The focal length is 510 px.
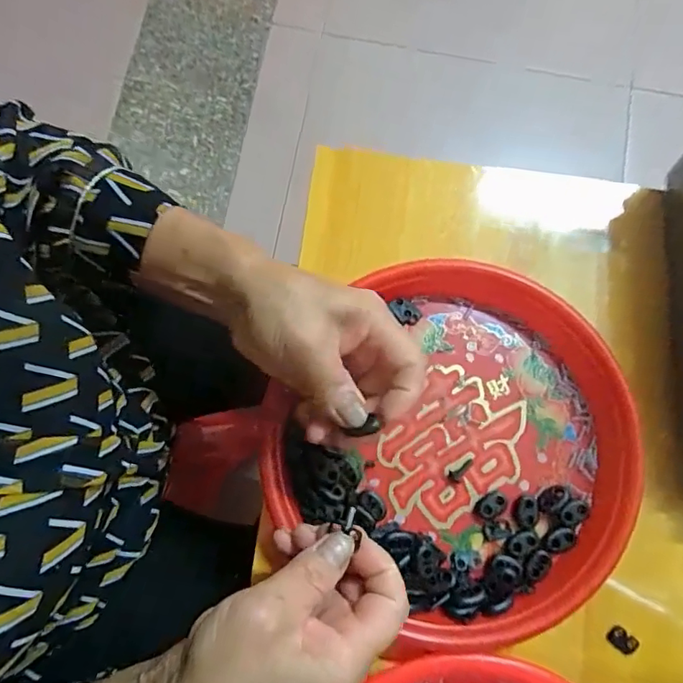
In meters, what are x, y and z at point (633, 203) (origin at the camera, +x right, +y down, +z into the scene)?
(0.228, -0.108, 0.402)

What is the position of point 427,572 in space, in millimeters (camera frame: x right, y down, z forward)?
(54, 144, 311)

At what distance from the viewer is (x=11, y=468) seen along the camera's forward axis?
0.225 metres

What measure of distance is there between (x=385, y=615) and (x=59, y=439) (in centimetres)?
17.4

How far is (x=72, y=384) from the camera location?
246 mm

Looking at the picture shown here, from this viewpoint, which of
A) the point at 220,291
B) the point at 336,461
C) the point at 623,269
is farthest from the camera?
the point at 623,269

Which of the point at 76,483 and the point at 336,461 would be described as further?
the point at 336,461

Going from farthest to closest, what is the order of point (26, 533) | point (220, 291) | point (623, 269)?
point (623, 269), point (220, 291), point (26, 533)

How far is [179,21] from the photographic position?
1.019 m

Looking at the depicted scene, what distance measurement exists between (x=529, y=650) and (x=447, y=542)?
75 mm

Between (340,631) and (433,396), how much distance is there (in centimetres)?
16.8

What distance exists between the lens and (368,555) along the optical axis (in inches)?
9.74

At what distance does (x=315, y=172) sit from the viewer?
40.7cm

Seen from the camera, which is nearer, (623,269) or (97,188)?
(97,188)

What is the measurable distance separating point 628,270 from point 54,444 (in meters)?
0.436

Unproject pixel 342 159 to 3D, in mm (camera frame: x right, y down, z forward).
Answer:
(1, -142, 401)

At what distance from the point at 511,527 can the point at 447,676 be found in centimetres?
9.8

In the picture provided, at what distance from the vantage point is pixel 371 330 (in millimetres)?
266

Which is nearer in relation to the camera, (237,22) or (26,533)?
(26,533)

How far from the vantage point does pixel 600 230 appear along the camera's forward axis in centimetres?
42.1

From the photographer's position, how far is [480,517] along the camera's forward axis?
1.093 feet

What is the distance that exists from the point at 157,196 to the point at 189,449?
36.5 cm

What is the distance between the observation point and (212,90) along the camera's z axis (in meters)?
0.981
